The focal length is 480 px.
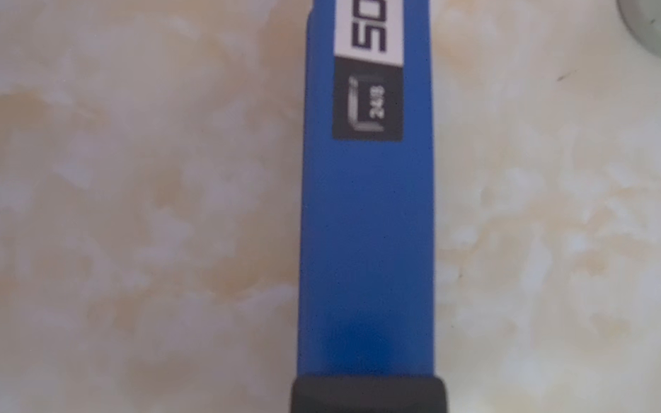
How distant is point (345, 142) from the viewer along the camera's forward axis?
8.9 cm

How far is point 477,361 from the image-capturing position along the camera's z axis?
5.24 inches

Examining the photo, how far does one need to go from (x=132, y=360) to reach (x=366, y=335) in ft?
0.286

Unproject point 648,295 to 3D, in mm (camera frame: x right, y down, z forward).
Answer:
(95, 25, 133)

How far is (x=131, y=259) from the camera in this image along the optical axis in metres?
0.139

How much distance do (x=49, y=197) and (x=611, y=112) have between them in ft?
0.537

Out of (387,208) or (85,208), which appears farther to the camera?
(85,208)

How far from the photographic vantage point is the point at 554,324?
0.134m

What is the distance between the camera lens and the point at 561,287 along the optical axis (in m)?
0.135

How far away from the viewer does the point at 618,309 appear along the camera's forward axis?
13.3cm

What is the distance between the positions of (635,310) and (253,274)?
0.114 m

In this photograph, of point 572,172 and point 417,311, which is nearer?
point 417,311

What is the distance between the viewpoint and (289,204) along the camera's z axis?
0.140 m

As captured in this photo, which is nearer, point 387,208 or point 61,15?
point 387,208

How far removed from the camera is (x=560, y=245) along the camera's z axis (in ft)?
0.446

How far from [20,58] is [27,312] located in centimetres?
6.6

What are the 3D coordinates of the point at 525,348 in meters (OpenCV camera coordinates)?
(0.058, 0.039, 0.133)

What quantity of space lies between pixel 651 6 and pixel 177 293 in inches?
6.07

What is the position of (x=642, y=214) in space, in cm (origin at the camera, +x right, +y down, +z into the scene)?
(9.3, 0.2, 13.6)

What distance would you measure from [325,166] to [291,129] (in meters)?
0.057

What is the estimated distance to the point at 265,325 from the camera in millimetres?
136
